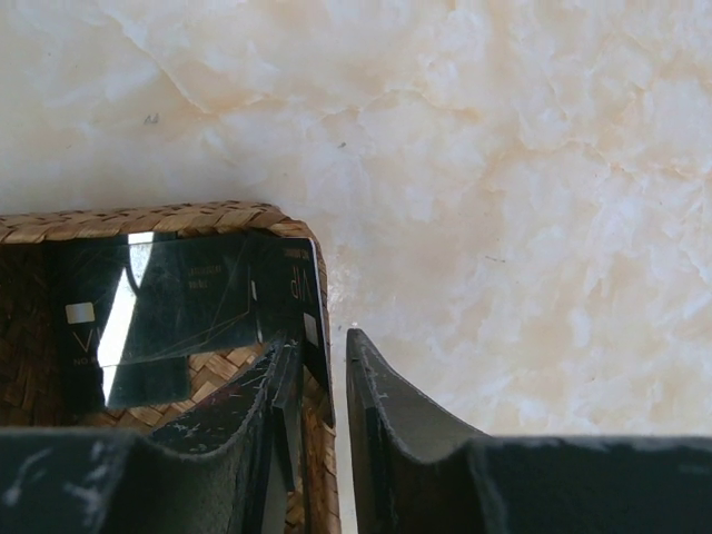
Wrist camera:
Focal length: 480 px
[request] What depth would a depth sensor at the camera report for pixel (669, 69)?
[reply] roughly 11.0 inches
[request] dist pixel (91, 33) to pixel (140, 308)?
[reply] roughly 4.7 inches
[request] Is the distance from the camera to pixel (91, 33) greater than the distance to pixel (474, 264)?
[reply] no
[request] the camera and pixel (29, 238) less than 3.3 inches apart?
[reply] no
